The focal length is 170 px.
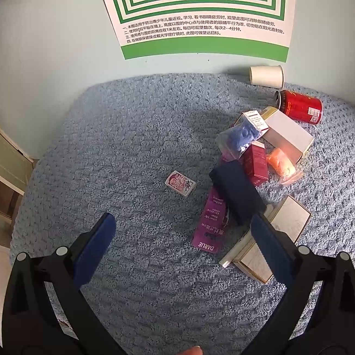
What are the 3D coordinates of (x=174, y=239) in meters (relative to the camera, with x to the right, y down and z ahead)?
(-0.004, 0.091, 0.235)

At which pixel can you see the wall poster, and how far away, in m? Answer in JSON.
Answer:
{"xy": [204, 29], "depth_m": 0.337}

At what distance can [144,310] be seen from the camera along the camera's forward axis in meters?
0.187

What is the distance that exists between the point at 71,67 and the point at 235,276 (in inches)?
34.40

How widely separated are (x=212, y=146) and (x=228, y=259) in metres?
0.195

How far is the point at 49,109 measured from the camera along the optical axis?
782 millimetres

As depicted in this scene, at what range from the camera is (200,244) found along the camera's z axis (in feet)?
0.708

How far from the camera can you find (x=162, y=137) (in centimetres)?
33.3

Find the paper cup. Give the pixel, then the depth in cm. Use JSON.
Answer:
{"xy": [266, 76], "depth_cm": 35.8}

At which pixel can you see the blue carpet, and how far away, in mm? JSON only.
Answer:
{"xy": [133, 152], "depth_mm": 326}

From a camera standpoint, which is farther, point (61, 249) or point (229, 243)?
point (229, 243)

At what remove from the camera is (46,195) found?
31.8 cm

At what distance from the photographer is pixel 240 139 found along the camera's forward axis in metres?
0.236

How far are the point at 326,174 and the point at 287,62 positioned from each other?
1.210 feet

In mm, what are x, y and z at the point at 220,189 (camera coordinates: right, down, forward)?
(58, 16, 222)

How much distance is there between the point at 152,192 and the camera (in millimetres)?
277

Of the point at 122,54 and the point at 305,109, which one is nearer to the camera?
the point at 305,109

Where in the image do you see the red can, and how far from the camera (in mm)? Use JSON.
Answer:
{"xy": [301, 107], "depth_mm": 253}

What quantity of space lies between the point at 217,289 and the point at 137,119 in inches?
14.78

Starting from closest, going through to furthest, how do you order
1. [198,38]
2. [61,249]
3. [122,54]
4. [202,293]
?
[61,249], [202,293], [198,38], [122,54]

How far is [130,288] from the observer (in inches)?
8.12
